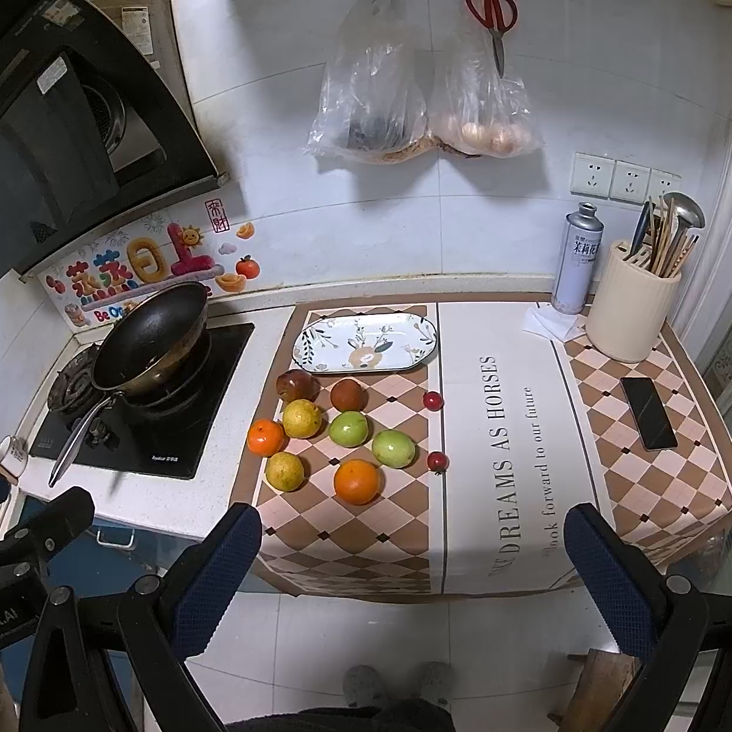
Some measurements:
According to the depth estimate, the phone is 0.566 m from the camera.
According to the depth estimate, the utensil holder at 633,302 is 0.547 m from the camera.
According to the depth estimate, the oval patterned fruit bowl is 0.706 m from the camera.
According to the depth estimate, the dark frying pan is 0.690 m from the camera.
